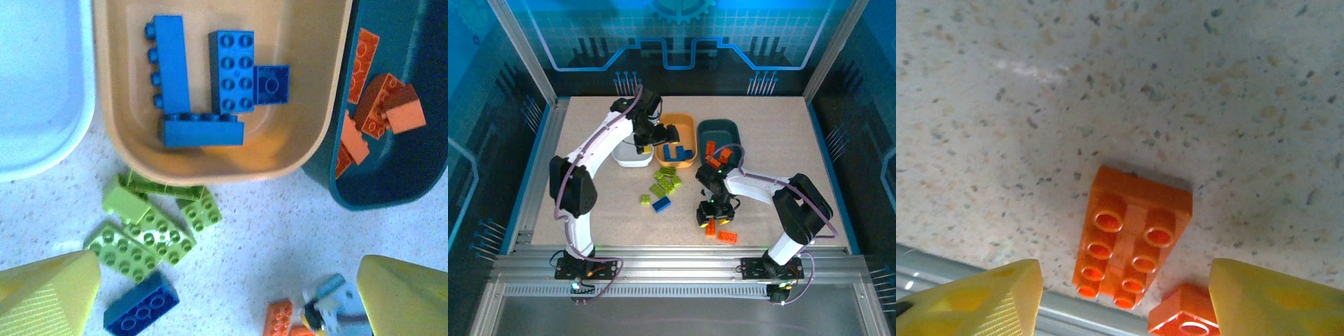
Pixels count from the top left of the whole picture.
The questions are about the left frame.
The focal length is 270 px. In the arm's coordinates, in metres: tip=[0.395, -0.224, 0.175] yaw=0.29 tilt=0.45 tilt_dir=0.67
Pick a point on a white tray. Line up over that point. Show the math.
White tray: at (42, 84)
Spot straight below the gripper: (167, 179)
Error right in the image ≈ -0.070 m
Error up in the image ≈ 0.059 m
Image right, in the arm's axes = (cos(yaw), sin(yaw)) = (cos(0.29), sin(0.29)) = (0.958, 0.286)
Image up, in the arm's axes = (-sin(yaw), cos(yaw)) = (-0.286, 0.958)
Move = error right × image right + error up × image up = -0.070 × (0.958, 0.286) + 0.059 × (-0.286, 0.958) = (-0.084, 0.037) m
Target = tip + move = (0.395, -0.224) + (-0.084, 0.037) = (0.311, -0.187) m
Distance to move = √((-0.084)² + 0.037²) = 0.092 m
Lined up to begin with (within 0.02 m)? 0.092 ≥ 0.02, so no
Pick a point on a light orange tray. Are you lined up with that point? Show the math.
Light orange tray: at (308, 42)
Spot straight below the gripper: (167, 179)
Error right in the image ≈ 0.126 m
Error up in the image ≈ 0.091 m
Image right, in the arm's axes = (cos(yaw), sin(yaw)) = (cos(0.29), sin(0.29)) = (0.958, 0.286)
Image up, in the arm's axes = (-sin(yaw), cos(yaw)) = (-0.286, 0.958)
Move = error right × image right + error up × image up = 0.126 × (0.958, 0.286) + 0.091 × (-0.286, 0.958) = (0.095, 0.123) m
Target = tip + move = (0.395, -0.224) + (0.095, 0.123) = (0.490, -0.101) m
Distance to move = √(0.095² + 0.123²) = 0.155 m
Lined up (within 0.02 m)? 0.155 ≥ 0.02, so no
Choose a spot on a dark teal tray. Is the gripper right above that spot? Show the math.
Dark teal tray: at (393, 168)
Spot straight below the gripper: (167, 179)
Error right in the image ≈ 0.279 m
Error up in the image ≈ -0.040 m (measured parallel to the ground, though from here the point appears above the landing spot)
Image right, in the arm's axes = (cos(yaw), sin(yaw)) = (cos(0.29), sin(0.29)) = (0.958, 0.286)
Image up, in the arm's axes = (-sin(yaw), cos(yaw)) = (-0.286, 0.958)
Move = error right × image right + error up × image up = 0.279 × (0.958, 0.286) + (-0.040) × (-0.286, 0.958) = (0.279, 0.041) m
Target = tip + move = (0.395, -0.224) + (0.279, 0.041) = (0.674, -0.183) m
Distance to move = √(0.279² + 0.041²) = 0.282 m
Lined up (within 0.02 m)? 0.282 ≥ 0.02, so no
